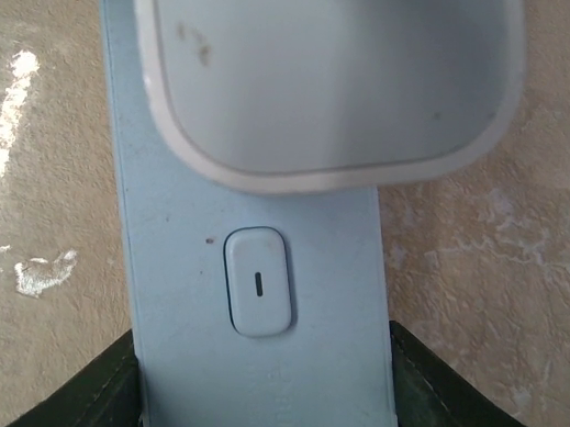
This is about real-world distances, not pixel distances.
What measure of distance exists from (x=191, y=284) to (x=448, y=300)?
2.75 inches

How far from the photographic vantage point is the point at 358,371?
0.075 meters

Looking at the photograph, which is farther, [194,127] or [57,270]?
[57,270]

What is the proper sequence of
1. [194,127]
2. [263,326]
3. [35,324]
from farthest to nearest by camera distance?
[35,324]
[263,326]
[194,127]

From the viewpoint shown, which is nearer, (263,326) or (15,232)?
(263,326)

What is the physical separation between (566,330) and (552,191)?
0.120 feet

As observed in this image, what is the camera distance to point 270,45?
0.155 ft

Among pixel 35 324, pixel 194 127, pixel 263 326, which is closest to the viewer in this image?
pixel 194 127

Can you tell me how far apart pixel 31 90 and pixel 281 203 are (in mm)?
77

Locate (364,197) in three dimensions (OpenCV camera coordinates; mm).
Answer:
(14, -3, 75)

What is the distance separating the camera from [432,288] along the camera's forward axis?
0.364 ft

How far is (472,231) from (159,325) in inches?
3.27

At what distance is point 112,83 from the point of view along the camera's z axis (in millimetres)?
72

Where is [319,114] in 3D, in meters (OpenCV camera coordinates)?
(0.004, -0.011, 0.048)

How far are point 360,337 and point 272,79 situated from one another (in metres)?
0.048

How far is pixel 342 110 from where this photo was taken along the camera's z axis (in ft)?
0.158

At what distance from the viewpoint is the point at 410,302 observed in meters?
0.110

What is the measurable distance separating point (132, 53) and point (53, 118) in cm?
4.6

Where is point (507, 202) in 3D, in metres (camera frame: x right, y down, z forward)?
(0.059, -0.003, 0.117)

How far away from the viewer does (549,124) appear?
12.2 centimetres

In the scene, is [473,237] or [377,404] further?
[473,237]

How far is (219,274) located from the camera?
0.238 ft

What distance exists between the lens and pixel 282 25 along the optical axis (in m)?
0.047
